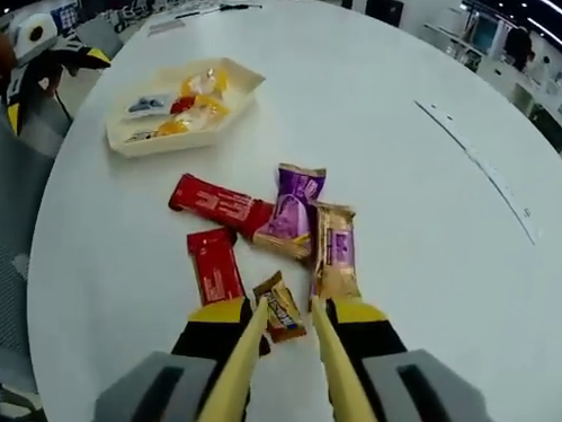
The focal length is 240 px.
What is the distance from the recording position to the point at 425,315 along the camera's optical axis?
144 mm

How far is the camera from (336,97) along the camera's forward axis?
30.3cm

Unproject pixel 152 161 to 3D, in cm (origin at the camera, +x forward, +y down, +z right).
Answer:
(22.2, -5.0, -13.7)

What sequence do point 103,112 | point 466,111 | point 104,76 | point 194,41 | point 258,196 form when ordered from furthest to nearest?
point 194,41
point 104,76
point 466,111
point 103,112
point 258,196

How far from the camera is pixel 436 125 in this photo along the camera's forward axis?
0.939 ft

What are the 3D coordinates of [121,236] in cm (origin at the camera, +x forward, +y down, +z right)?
(17.4, 2.4, -14.0)

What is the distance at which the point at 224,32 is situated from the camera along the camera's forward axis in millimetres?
513

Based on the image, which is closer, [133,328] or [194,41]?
[133,328]

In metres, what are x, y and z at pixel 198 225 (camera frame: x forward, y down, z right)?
(0.184, 0.012, -0.066)

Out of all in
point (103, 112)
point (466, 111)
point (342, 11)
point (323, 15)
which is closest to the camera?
point (103, 112)

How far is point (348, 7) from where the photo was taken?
7.862 feet

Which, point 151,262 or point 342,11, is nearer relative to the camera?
point 151,262

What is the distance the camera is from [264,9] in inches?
30.82

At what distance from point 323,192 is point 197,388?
182 millimetres

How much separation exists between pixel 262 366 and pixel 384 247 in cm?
12.7

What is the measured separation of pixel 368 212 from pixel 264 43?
468mm

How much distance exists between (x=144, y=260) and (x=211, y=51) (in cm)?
45.5

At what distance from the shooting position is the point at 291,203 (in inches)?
6.83

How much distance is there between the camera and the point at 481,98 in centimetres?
39.9

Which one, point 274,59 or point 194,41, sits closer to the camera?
point 274,59

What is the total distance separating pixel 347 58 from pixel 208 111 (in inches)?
13.52

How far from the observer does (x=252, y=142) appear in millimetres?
240

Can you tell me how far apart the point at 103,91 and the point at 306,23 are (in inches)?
25.83
